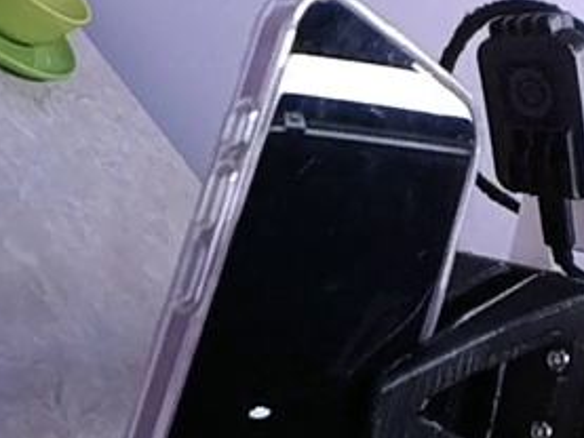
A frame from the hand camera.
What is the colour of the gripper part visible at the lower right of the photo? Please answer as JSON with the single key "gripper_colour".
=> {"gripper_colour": "black"}
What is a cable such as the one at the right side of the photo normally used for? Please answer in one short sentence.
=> It is normally used to carry electrical power or data.
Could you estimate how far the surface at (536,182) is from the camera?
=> 218 millimeters
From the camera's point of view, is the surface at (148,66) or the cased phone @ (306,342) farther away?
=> The surface at (148,66)
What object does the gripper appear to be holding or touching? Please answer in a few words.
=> A phone in a clear case
